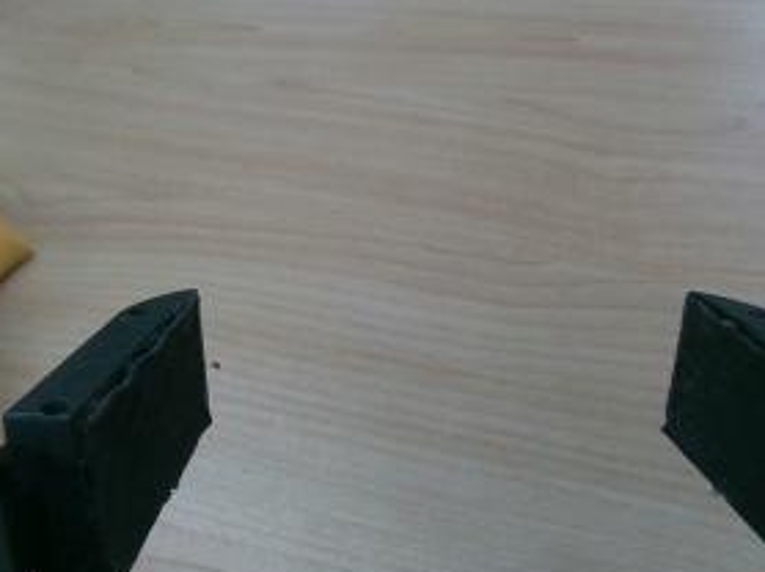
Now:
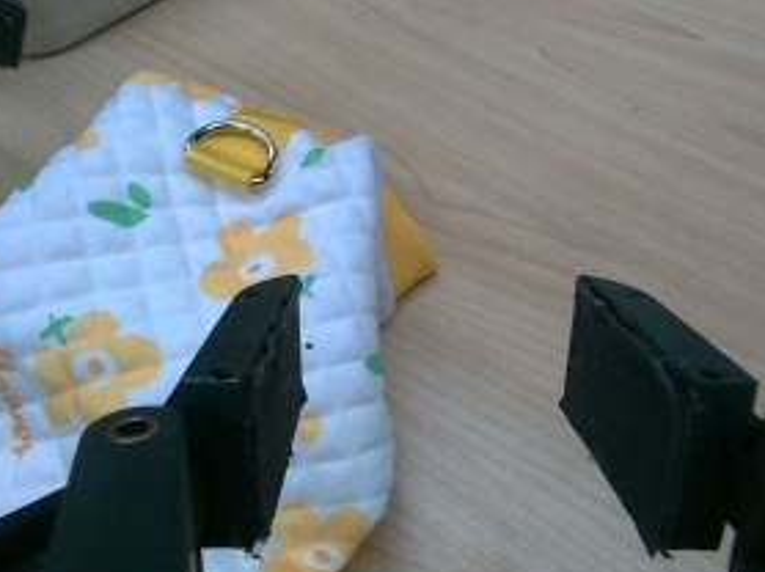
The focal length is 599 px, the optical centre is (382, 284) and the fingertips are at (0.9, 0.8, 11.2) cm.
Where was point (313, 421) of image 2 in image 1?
out of view
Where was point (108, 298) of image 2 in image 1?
out of view
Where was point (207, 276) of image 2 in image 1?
out of view
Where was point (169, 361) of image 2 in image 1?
out of view
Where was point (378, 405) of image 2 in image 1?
out of view
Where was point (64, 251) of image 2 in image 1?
out of view
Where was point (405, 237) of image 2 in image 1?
out of view
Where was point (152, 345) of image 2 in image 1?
out of view
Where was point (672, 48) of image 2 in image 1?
[238, 40]
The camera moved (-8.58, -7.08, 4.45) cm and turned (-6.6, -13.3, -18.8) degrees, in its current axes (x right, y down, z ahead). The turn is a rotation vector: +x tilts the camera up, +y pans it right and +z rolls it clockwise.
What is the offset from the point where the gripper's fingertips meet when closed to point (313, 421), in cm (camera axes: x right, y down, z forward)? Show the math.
In image 1: out of view, so can't triangulate
Depth by eye ≈ 13.9 cm
Right of the camera = (x − centre x) × depth / focal length = (313 − 382) × 13.9 / 599 = -1.6 cm
Down from the camera = (y − centre y) × depth / focal length = (421 − 284) × 13.9 / 599 = 3.2 cm
From the fingertips = (right, down, depth) − fingertips = (-1.6, 3.2, 13.9) − (0.9, 0.8, 11.2) = (-2.5, 2.4, 2.7) cm
Would the fingertips close on that exact spot? no
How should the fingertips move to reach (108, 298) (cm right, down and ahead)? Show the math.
In image 1: out of view, so can't triangulate
Depth by eye ≈ 14.0 cm
Right of the camera = (x − centre x) × depth / focal length = (108 − 382) × 14.0 / 599 = -6.4 cm
Down from the camera = (y − centre y) × depth / focal length = (298 − 284) × 14.0 / 599 = 0.3 cm
From the fingertips = (right, down, depth) − fingertips = (-6.4, 0.3, 14.0) − (0.9, 0.8, 11.2) = (-7.3, -0.5, 2.8) cm
Would the fingertips close on that exact spot? no
